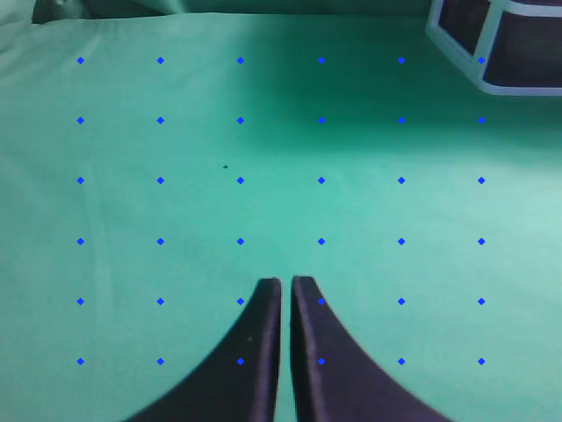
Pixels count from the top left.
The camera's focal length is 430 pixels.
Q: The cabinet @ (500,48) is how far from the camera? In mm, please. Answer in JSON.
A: {"value_mm": 509}
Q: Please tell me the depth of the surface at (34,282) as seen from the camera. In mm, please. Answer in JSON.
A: {"value_mm": 281}
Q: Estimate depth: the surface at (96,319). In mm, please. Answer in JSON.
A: {"value_mm": 261}
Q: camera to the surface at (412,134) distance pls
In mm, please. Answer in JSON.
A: {"value_mm": 447}
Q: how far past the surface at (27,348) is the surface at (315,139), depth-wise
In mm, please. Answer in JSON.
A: {"value_mm": 186}
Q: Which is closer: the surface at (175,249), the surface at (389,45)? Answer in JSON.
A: {"value": "surface at (175,249)"}
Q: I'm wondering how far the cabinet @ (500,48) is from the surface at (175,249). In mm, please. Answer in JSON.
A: {"value_mm": 441}
